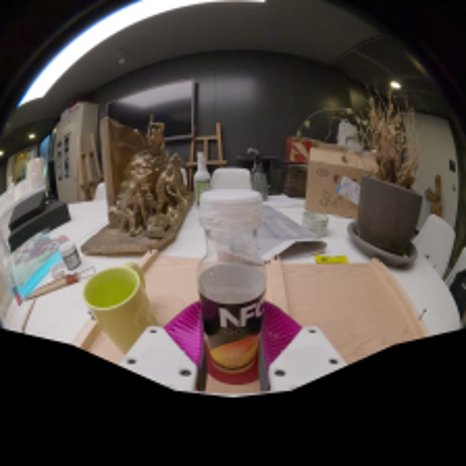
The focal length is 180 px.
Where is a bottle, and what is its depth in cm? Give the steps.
Position in the image: (231, 271)
Opposite edges: (198, 281), (265, 281)
Apparent span = 265 - 198 = 67 px
Physical span ≈ 4.0 cm
Distance from the camera = focal length * physical span / apparent span = 180 * 4.0 / 67 = 10.7 cm
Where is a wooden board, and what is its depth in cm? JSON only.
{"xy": [360, 308], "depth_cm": 23.5}
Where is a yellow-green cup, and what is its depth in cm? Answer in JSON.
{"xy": [117, 298], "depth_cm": 20.5}
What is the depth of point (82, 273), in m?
0.31
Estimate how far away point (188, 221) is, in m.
0.62
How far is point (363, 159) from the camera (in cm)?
59.5
